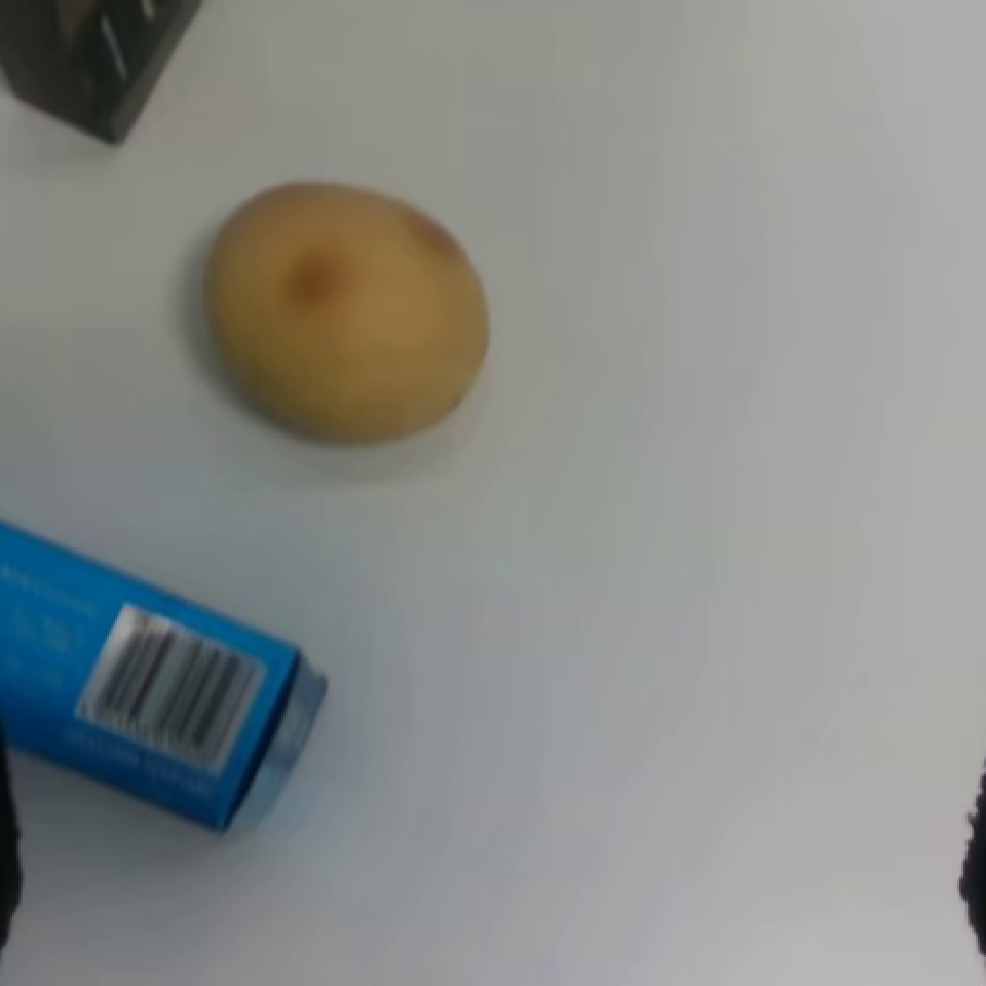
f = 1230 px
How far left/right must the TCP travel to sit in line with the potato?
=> 0.032 m left
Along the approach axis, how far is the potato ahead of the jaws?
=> Around 0.196 m
